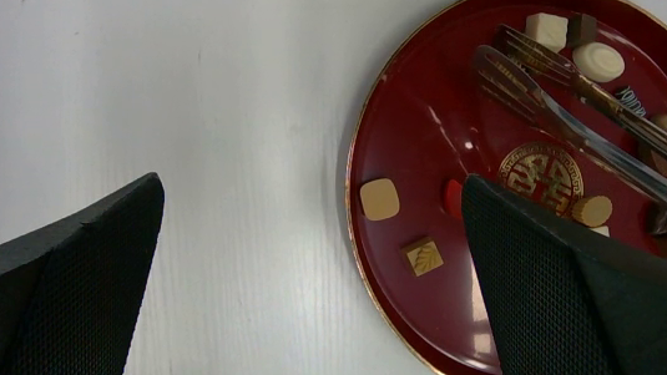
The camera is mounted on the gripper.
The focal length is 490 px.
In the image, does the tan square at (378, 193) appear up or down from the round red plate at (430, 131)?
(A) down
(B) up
A
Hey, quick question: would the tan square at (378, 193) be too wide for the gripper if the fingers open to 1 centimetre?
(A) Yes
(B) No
A
